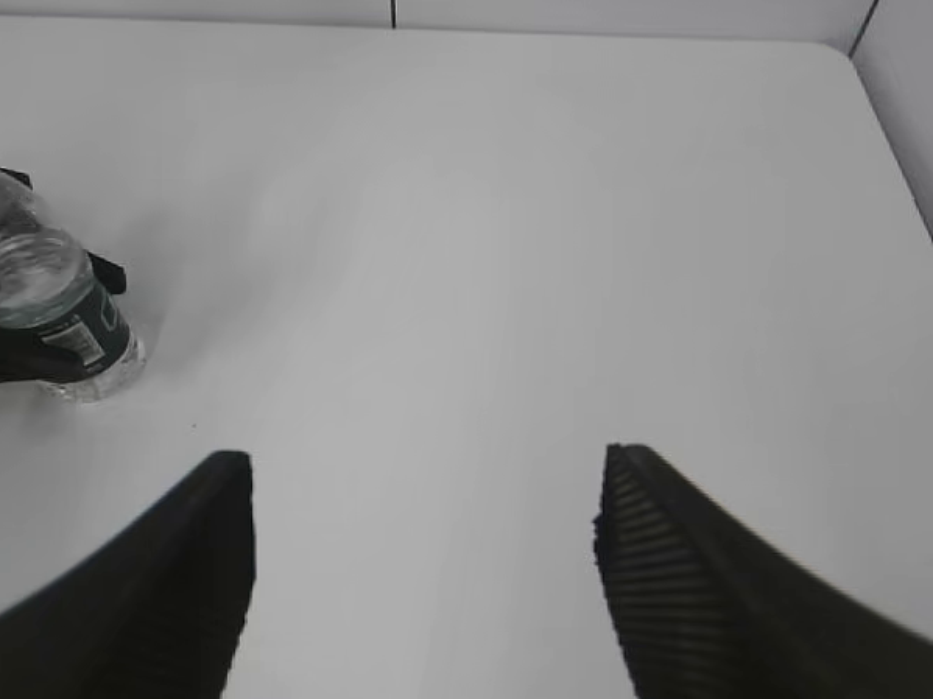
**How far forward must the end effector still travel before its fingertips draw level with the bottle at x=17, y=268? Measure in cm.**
Roughly 25.0 cm.

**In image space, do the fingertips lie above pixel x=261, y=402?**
No.

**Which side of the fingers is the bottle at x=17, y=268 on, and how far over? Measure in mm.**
Maybe 189 mm to the left.

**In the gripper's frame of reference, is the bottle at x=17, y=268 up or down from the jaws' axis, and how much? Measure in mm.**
You'd move 44 mm down.

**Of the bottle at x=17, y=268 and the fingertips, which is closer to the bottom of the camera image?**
The fingertips are nearer the bottom of the camera image than the bottle at x=17, y=268.

